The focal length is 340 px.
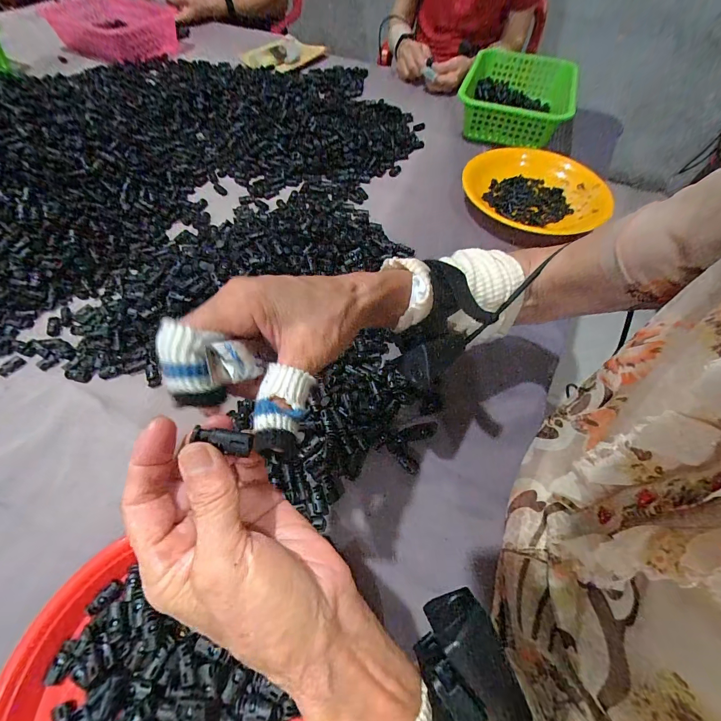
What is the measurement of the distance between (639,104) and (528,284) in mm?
1372

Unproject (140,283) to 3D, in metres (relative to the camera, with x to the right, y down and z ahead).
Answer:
(-0.290, -0.101, 0.454)

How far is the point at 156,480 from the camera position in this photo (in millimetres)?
160

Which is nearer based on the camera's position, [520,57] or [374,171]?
[374,171]

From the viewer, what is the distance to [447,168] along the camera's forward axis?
2.223 ft

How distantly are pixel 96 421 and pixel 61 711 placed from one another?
0.791 feet

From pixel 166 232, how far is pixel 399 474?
1.720 ft

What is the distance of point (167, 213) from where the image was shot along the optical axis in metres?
0.569

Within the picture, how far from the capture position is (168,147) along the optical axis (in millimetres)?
655

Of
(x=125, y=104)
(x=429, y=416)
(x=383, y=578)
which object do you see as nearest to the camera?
(x=383, y=578)

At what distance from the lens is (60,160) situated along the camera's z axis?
50.7 centimetres

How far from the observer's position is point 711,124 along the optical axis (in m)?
1.288

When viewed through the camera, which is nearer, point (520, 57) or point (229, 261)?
point (229, 261)

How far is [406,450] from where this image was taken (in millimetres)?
375

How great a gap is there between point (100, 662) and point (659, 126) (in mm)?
1941

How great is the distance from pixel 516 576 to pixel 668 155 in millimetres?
1817

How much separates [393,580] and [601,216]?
0.612 m

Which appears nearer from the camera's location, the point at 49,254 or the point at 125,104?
the point at 49,254

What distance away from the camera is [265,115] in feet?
2.258

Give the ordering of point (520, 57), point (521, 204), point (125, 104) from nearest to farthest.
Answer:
point (521, 204) < point (125, 104) < point (520, 57)

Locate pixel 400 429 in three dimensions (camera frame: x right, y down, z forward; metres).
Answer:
(0.044, 0.077, 0.384)

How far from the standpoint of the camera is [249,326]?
170 millimetres

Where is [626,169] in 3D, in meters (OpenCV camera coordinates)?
(1.066, -0.766, 1.380)
